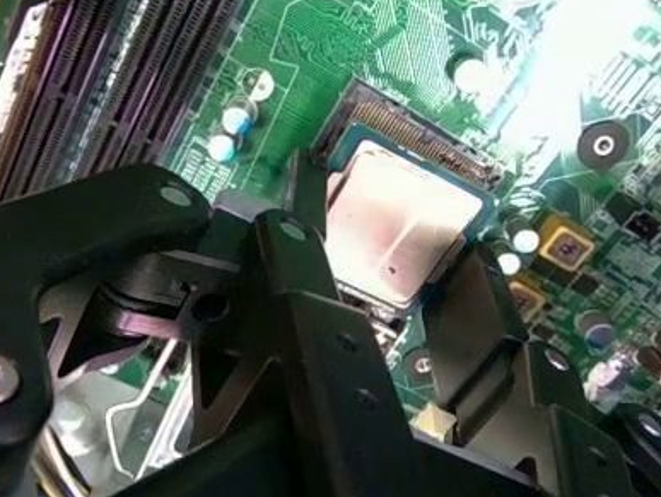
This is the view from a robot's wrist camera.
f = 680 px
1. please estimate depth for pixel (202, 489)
It's about 6.6 centimeters away.
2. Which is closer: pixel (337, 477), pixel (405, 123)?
Pixel (337, 477).
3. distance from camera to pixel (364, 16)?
Maybe 14.6 centimeters.
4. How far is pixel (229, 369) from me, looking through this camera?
Close to 10.9 centimeters.
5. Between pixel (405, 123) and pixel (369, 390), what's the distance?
8.7 centimeters
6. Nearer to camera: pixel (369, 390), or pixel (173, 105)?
I'd say pixel (369, 390).
